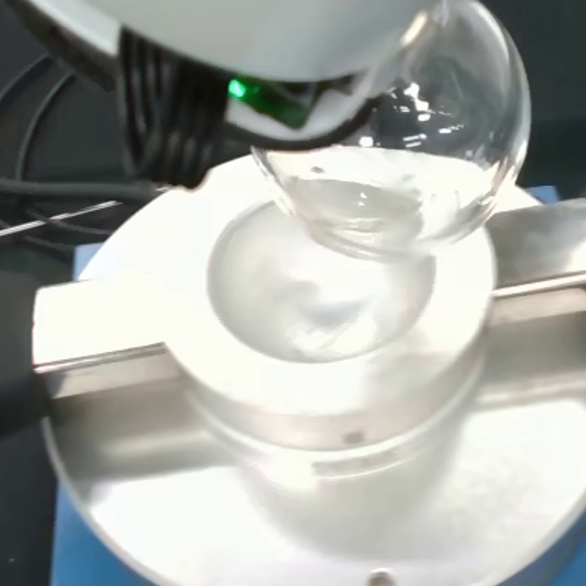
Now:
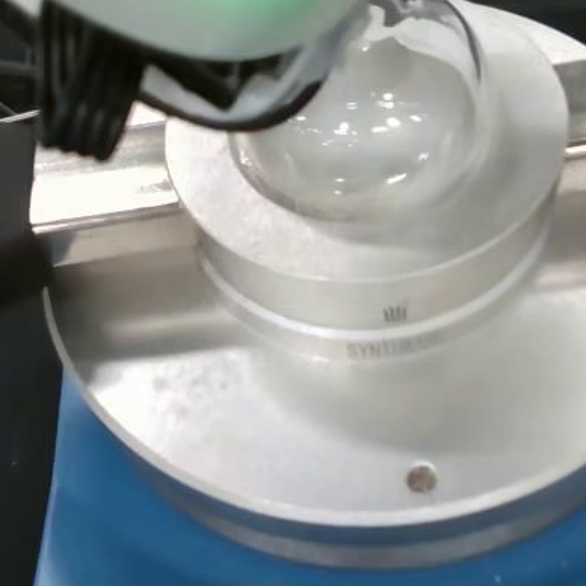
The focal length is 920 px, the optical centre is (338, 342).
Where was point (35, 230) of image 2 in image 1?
[37, 370]
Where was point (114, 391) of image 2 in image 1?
[107, 507]
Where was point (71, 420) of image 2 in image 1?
[68, 531]
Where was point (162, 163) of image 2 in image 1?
[149, 308]
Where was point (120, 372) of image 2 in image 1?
[112, 489]
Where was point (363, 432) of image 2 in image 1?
[328, 541]
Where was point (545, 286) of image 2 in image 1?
[485, 404]
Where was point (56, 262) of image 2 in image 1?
[55, 395]
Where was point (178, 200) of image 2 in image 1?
[163, 341]
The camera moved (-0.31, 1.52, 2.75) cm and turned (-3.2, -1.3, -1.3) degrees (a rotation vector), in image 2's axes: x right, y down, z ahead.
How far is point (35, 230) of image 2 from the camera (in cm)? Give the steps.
In image 1: (37, 370)
Lens distortion: small
With the camera's turn undone = (37, 370) rotated by (3.2, 1.3, 1.3) degrees = (60, 312)
Shift in y = 312 − 230 = 82 px
Pixels from centre = 312 − 342 = -30 px
Depth = (focal length × move down − pixels from centre × move ahead) / shift = (920 × 1.52 − (-30) × 2.75) / 82 = (1398.4 − (-82.5)) / 82 = 1480.9 / 82 = 18.1 cm
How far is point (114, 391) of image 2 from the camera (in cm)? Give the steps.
In image 1: (107, 507)
Lens distortion: small
With the camera's turn undone = (107, 507) rotated by (3.2, 1.3, 1.3) degrees = (128, 449)
Shift in y = 449 − 391 = 58 px
Pixels from centre = 449 − 342 = 107 px
Depth = (focal length × move down − pixels from centre × move ahead) / shift = (920 × 1.52 − 107 × 2.75) / 58 = (1398.4 − 294.25) / 58 = 1104.15 / 58 = 19.0 cm
